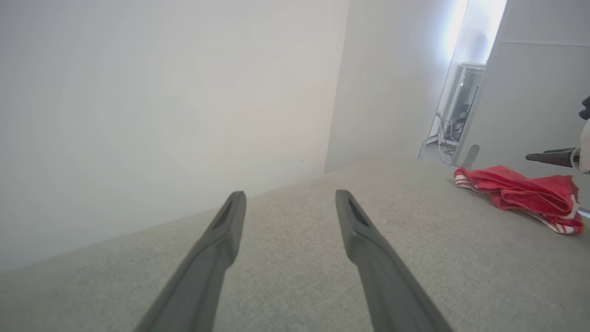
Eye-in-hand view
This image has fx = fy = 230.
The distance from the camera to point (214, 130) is 41.8 cm.
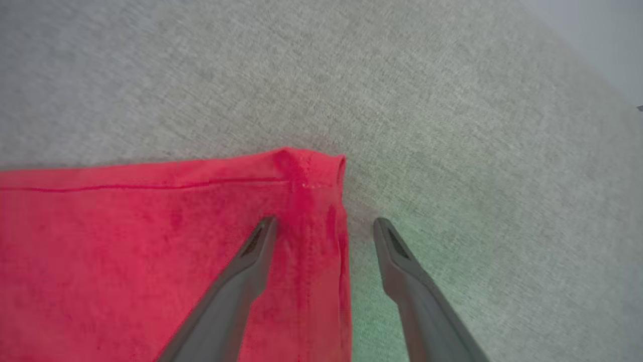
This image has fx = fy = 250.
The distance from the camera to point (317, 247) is 10.4 cm.
